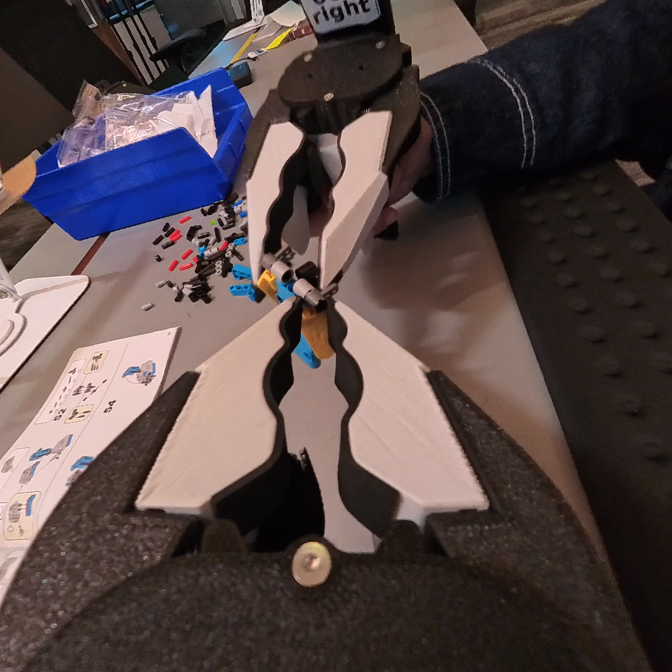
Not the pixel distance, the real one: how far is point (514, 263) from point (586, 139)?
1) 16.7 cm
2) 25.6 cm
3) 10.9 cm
3)
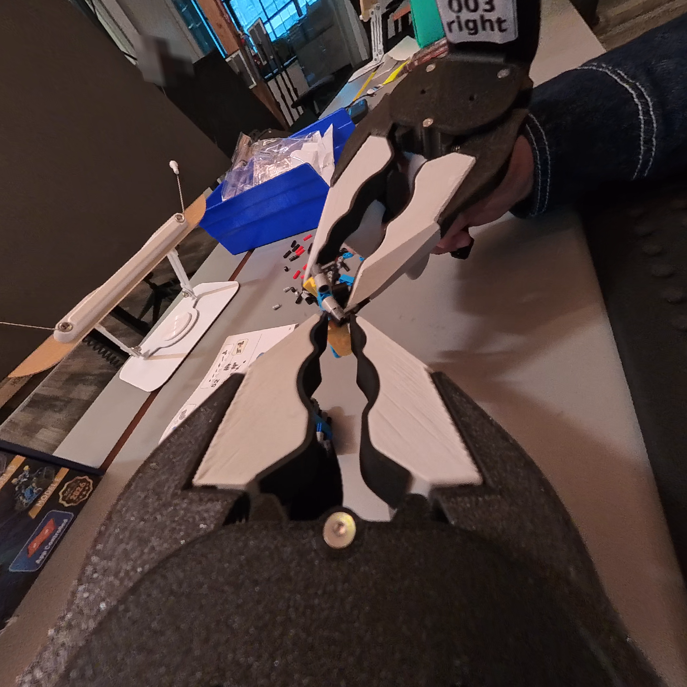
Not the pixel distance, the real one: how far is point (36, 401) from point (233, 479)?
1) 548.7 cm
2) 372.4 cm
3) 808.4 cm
2)
